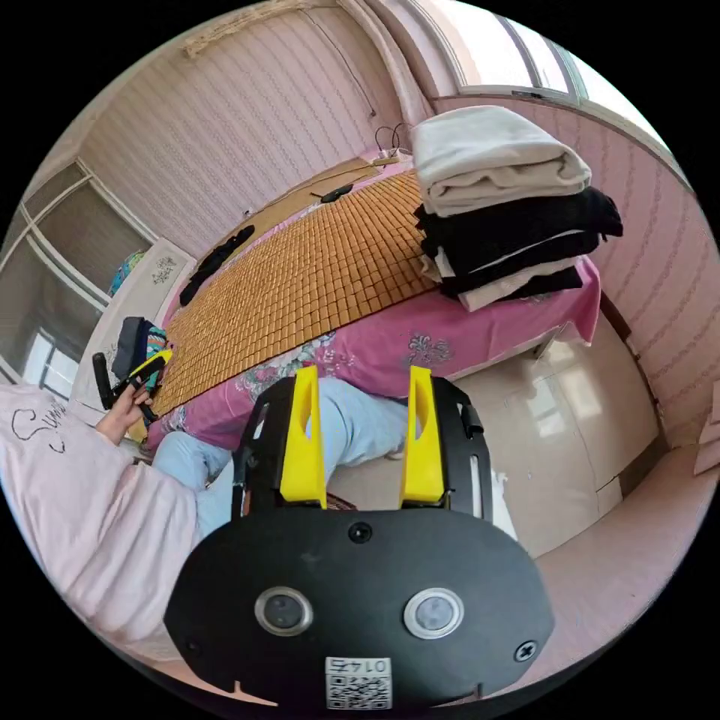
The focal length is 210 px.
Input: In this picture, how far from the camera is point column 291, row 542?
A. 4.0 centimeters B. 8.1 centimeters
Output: A
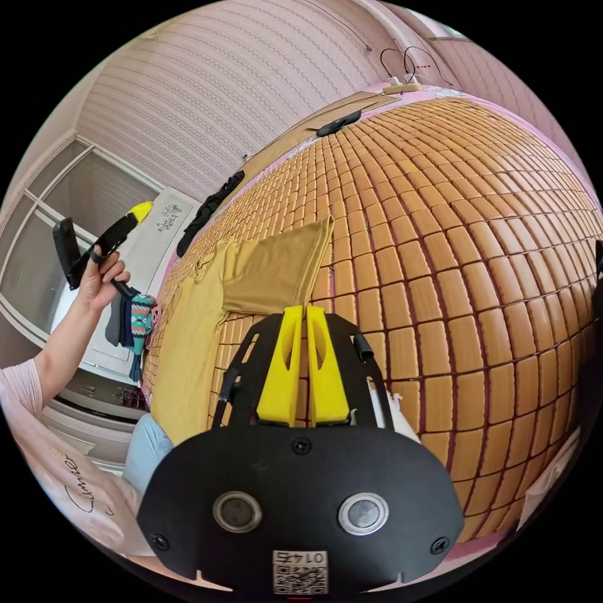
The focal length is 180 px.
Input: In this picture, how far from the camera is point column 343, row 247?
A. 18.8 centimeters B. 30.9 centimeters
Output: A
